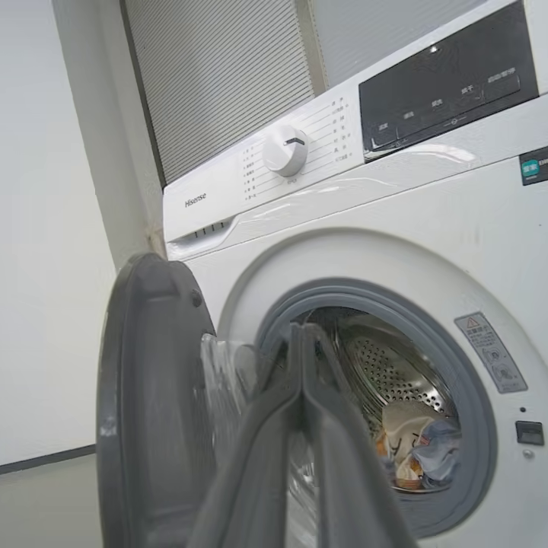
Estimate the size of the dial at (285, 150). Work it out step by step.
Actual size ≈ 5.6 cm
Opposite edges: (285, 124), (285, 176)
Apparent size = 176 - 124 = 52 px
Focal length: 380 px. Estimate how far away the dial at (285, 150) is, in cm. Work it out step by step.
Distance = focal length · actual size / apparent size = 380 · 5.6 / 52 = 40.9 cm
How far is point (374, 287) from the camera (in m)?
0.395
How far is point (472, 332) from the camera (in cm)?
34.3
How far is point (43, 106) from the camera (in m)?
1.351
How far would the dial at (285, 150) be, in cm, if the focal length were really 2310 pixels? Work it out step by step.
Distance = focal length · actual size / apparent size = 2310 · 5.6 / 52 = 248.8 cm
